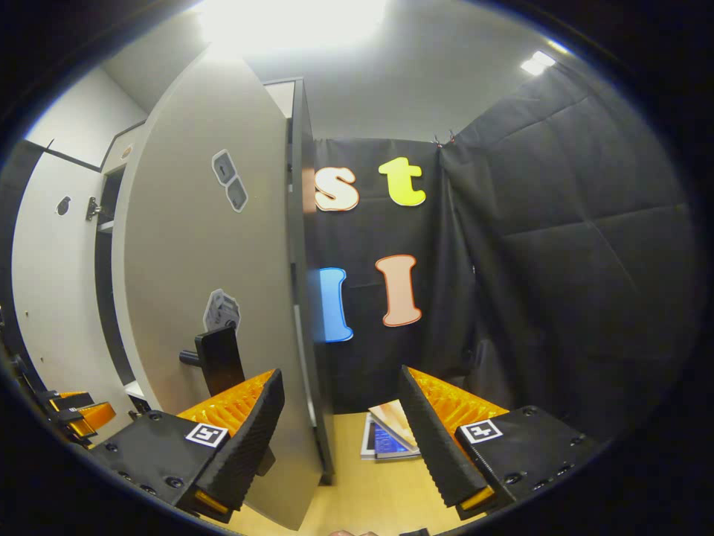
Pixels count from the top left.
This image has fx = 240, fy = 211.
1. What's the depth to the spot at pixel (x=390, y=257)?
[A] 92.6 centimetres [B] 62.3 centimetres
[A] 92.6 centimetres
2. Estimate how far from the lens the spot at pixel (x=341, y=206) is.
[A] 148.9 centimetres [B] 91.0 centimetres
[B] 91.0 centimetres
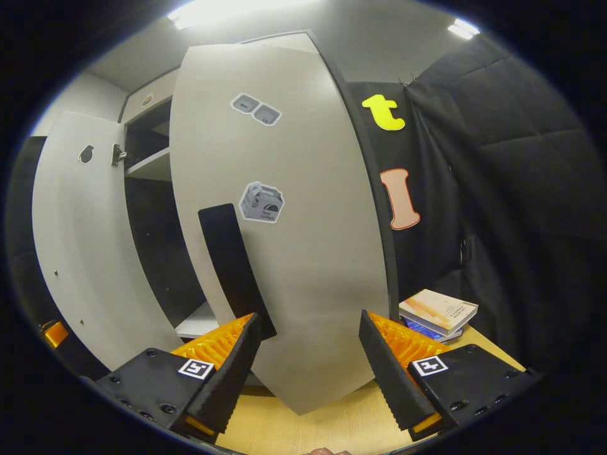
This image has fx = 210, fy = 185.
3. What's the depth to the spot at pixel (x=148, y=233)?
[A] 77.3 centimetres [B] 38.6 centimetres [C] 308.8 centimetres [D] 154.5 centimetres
[B] 38.6 centimetres
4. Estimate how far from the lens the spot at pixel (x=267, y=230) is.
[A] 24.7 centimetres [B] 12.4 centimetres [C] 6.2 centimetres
[A] 24.7 centimetres
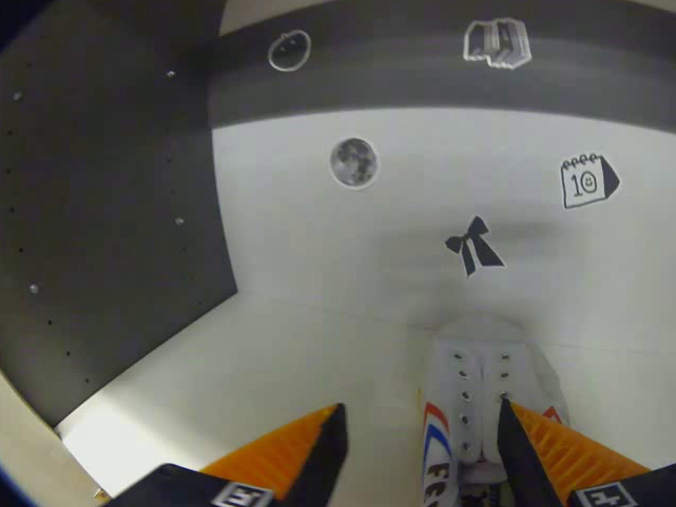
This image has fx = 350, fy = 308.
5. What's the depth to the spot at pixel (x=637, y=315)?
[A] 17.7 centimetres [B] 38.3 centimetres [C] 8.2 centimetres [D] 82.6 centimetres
[A] 17.7 centimetres
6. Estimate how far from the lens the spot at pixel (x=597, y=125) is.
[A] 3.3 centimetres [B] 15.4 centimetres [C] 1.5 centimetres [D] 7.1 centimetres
[B] 15.4 centimetres
